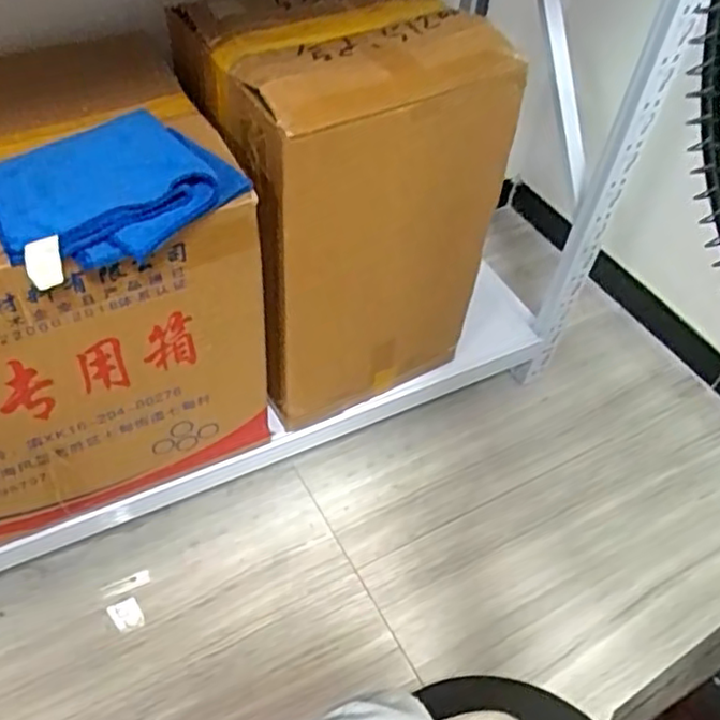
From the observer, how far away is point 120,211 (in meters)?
0.651

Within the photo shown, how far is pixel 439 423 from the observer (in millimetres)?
1292

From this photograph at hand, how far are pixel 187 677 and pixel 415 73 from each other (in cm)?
83.7

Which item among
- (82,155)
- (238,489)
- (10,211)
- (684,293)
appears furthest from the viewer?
(684,293)

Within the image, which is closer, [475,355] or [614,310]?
[475,355]

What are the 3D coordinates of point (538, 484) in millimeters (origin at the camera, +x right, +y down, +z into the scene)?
(305, 214, 1232)

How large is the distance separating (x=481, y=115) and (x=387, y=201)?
13.8 cm

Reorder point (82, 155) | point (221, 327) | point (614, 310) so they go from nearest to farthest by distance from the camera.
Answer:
point (82, 155) < point (221, 327) < point (614, 310)

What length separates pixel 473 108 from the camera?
0.783 meters

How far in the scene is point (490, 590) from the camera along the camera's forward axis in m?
1.105

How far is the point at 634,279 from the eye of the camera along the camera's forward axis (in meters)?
1.421

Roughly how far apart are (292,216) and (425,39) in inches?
9.84

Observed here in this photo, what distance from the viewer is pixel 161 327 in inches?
30.68

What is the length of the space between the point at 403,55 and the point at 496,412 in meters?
0.716

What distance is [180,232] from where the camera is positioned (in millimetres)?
695

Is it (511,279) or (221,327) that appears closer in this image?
(221,327)

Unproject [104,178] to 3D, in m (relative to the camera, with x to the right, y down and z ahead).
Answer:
(-0.252, -0.179, 0.690)

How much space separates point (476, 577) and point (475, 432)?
0.272 m

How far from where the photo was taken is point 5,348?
2.269ft

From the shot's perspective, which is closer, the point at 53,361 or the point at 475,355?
the point at 53,361

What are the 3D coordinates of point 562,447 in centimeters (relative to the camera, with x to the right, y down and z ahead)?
(36.0, 15.7, 128.2)

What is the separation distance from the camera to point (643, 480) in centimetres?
125.8

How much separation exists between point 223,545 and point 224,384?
1.118 ft
